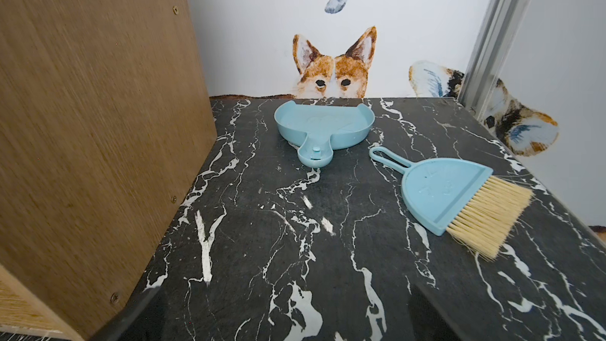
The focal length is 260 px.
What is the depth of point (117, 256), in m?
0.20
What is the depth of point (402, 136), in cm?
37.5
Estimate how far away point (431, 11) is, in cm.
42.3
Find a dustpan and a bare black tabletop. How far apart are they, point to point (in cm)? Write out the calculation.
Dustpan: at (322, 127), depth ≈ 37.4 cm
Bare black tabletop: at (290, 238), depth ≈ 24.7 cm
Gap in the image plane ≈ 12.1 cm
Depth gap = 37.4 − 24.7 = 12.7 cm
Total distance = √(gap in the image plane² + depth gap²) = √(12.1² + 12.7²) = 17.5 cm
